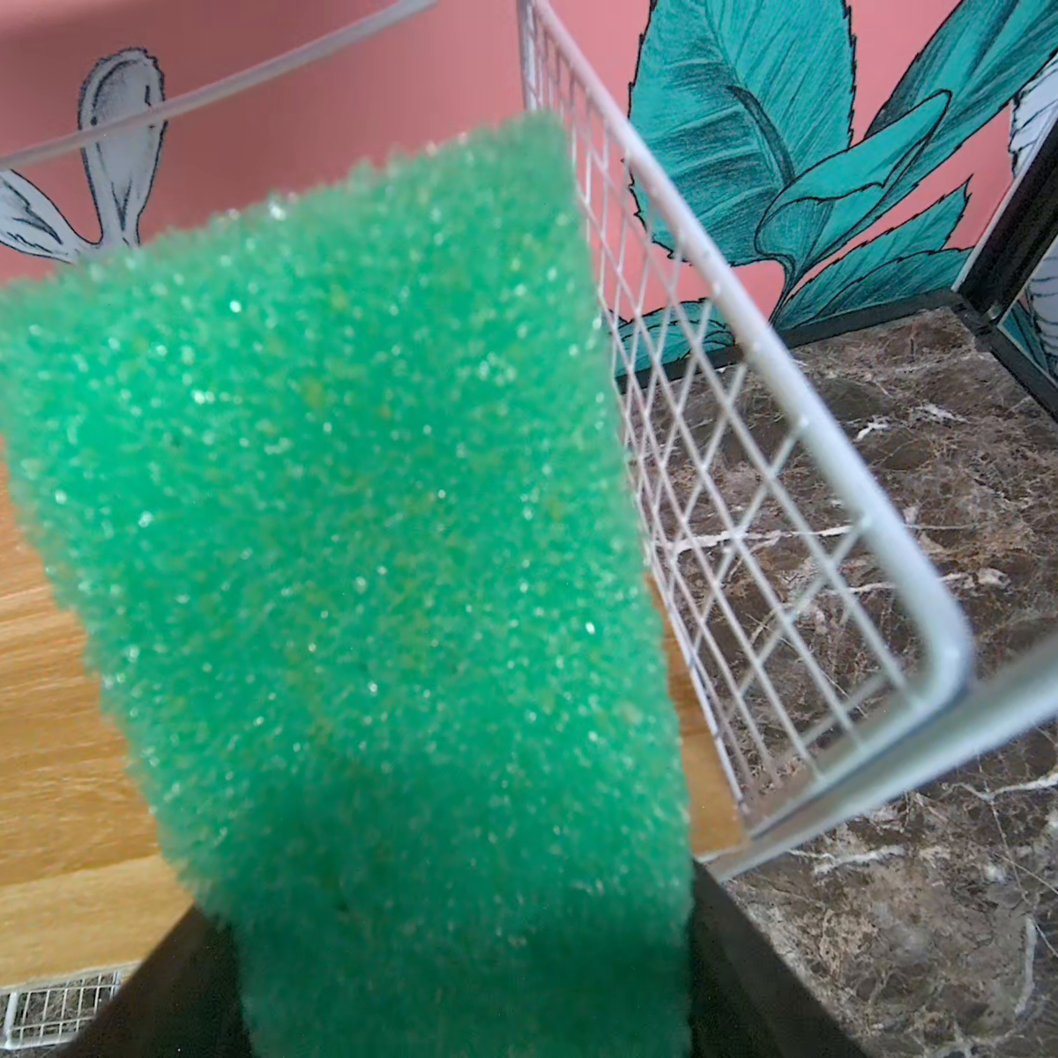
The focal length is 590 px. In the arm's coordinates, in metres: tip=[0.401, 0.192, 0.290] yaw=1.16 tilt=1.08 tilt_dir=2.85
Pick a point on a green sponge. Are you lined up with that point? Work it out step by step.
Green sponge: pixel (303, 409)
Going straight down, the gripper lands at: (485, 900)
Offset right in the image ≈ -0.003 m
Offset up in the image ≈ 0.032 m
Image right, in the arm's axes = (cos(yaw), sin(yaw)) = (cos(1.16), sin(1.16)) = (0.399, 0.917)
Image up, in the arm's axes = (-sin(yaw), cos(yaw)) = (-0.917, 0.399)
Move = offset right × image right + offset up × image up = -0.003 × (0.399, 0.917) + 0.032 × (-0.917, 0.399) = (-0.031, 0.010) m
Target = tip + move = (0.401, 0.192) + (-0.031, 0.010) = (0.370, 0.202) m
Length of the move = √((-0.031)² + 0.010²) = 0.033 m
Lined up (within 0.02 m)? 0.033 ≥ 0.02, so no
